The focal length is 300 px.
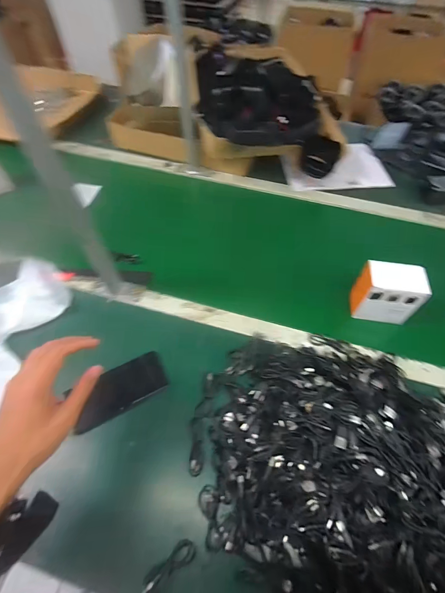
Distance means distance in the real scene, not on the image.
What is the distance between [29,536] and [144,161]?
0.894 meters

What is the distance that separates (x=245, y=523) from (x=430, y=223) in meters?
0.771

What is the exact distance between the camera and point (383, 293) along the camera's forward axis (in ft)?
1.703

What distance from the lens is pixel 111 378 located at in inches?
19.56

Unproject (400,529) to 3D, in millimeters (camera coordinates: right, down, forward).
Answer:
(223, 291, 378)

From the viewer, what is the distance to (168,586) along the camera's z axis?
39.3 centimetres

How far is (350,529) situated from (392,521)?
5.7 cm

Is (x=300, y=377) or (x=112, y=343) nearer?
(x=300, y=377)

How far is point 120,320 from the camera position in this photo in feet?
1.883

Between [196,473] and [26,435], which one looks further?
[196,473]

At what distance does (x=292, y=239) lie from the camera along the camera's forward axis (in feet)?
1.997

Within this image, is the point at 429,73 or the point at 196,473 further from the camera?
the point at 429,73

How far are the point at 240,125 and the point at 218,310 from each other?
45.8cm

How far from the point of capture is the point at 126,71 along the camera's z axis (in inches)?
30.60

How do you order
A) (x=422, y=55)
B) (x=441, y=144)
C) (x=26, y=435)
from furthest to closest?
(x=422, y=55) > (x=441, y=144) > (x=26, y=435)

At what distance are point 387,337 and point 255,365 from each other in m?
0.379

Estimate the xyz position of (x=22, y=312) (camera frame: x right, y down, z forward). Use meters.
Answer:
(-0.355, 0.027, 0.561)

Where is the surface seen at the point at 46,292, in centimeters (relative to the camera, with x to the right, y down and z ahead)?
(-32.6, -0.9, 58.3)

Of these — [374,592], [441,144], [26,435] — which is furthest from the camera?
[441,144]

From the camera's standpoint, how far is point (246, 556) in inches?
15.70

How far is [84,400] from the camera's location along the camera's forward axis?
1.168 feet

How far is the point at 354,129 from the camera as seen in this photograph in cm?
94.3

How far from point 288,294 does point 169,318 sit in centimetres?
24.5
